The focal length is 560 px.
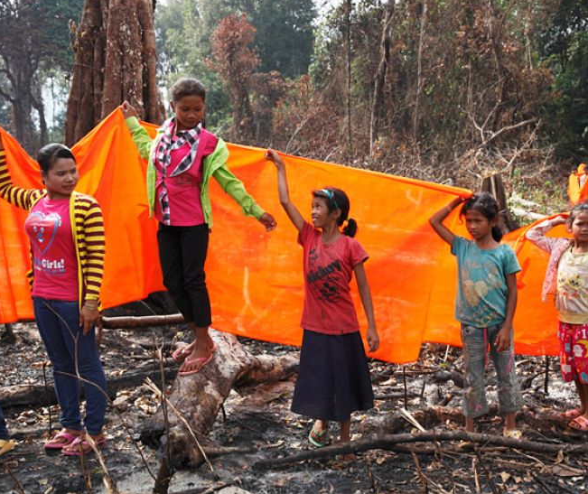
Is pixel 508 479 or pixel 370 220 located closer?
pixel 508 479

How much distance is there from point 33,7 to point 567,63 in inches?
960

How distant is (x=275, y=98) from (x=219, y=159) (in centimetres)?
2453

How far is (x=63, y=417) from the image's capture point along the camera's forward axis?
10.7ft

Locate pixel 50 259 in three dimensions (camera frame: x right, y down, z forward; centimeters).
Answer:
(-135, 7, 307)

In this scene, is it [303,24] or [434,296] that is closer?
[434,296]

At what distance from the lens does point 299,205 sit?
3857 millimetres

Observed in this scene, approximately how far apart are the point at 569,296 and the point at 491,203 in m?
0.86

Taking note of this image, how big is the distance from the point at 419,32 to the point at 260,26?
700 inches

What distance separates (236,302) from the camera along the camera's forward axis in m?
3.93

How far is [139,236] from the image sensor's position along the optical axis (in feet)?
13.0

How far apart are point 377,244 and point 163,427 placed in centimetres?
178

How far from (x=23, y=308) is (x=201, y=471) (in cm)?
189

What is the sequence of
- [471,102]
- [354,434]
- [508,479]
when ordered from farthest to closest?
[471,102] → [354,434] → [508,479]

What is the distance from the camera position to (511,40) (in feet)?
57.5

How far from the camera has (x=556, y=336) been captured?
401 centimetres

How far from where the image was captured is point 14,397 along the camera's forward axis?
3858 millimetres

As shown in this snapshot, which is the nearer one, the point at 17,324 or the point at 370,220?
the point at 370,220

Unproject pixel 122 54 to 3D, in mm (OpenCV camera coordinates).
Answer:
(-1742, -1953, 5641)

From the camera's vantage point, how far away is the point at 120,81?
562 cm

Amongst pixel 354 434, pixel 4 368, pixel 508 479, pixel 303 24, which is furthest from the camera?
pixel 303 24

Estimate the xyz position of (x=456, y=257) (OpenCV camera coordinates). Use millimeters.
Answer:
(1079, 72, 3687)

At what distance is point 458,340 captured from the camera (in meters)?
3.97
